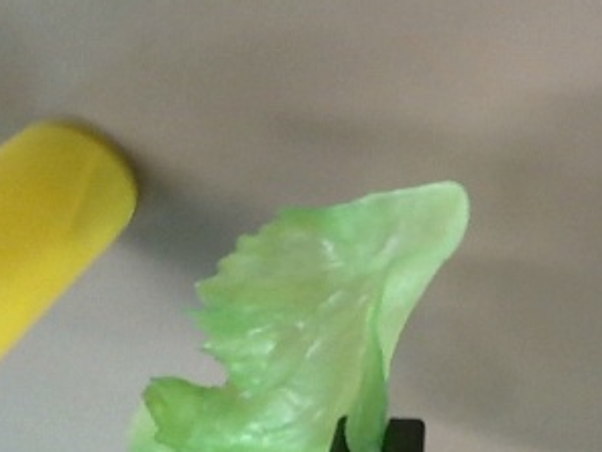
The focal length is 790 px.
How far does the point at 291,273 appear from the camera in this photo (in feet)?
0.553

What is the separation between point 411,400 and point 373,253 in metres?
0.127

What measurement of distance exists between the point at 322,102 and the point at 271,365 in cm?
7.7

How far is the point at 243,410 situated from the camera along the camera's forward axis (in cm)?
17.1

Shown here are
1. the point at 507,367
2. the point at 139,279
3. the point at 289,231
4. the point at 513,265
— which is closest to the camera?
the point at 289,231

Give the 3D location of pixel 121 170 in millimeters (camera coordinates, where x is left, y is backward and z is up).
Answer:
(55, -257, 18)

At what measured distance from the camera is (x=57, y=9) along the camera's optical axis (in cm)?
22.9

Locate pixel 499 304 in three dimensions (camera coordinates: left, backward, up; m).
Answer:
(-0.059, -0.231, -0.023)

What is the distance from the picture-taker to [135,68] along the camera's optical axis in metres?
0.230

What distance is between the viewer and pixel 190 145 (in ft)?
0.789

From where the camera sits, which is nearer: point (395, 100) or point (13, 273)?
point (395, 100)

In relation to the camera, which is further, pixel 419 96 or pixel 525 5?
pixel 419 96

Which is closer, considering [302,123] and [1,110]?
[302,123]

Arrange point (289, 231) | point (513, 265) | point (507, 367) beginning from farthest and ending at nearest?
1. point (507, 367)
2. point (513, 265)
3. point (289, 231)

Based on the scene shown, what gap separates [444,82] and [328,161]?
45 mm

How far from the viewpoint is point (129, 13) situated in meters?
0.220

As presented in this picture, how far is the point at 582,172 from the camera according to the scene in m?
0.193

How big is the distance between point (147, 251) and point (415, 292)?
142mm

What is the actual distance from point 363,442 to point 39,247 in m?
0.130

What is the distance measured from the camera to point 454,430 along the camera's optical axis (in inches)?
10.73

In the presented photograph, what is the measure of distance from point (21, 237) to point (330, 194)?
3.41 inches

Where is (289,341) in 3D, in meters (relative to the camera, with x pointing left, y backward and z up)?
(0.002, -0.166, -0.023)

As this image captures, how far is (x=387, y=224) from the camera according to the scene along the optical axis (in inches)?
6.21
